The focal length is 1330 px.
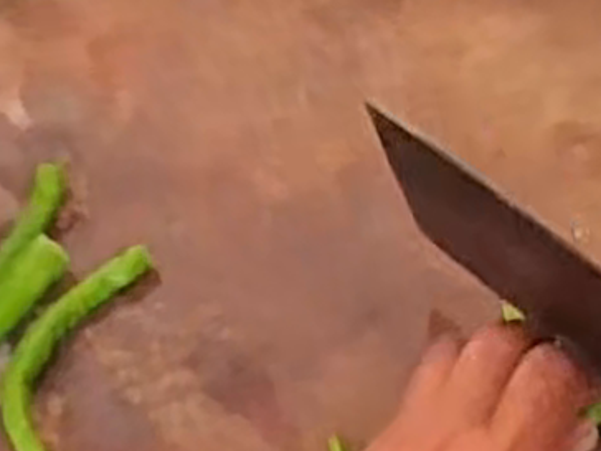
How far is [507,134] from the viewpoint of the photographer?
0.496 meters

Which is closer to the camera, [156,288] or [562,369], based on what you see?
[562,369]

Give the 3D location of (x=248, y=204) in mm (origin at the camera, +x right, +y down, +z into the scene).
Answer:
(-19, -8, 504)

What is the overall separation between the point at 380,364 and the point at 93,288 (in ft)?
0.350

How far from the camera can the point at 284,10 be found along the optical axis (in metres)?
0.544

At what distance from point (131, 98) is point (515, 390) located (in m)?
0.225

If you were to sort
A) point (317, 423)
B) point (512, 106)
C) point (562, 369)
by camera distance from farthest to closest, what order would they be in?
point (512, 106), point (317, 423), point (562, 369)

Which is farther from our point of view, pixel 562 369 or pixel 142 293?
pixel 142 293

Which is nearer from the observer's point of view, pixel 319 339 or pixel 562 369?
pixel 562 369

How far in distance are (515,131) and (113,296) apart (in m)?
0.161

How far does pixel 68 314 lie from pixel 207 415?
0.063 m

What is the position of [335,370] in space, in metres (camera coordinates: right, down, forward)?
(0.013, 0.051, 0.466)

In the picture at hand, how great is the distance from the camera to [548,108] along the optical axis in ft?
1.649

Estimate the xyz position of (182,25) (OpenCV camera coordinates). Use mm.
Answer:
(-47, -81, 547)

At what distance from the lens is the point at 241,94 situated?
528 millimetres

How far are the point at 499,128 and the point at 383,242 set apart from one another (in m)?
0.063

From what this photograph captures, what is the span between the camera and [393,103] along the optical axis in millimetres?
512

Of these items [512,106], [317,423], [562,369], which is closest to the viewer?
[562,369]

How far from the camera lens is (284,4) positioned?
544 millimetres

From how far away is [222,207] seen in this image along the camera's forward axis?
505 mm

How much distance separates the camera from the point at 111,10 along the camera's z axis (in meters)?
0.556

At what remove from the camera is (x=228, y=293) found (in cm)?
48.6

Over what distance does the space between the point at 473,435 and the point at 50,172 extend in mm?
210
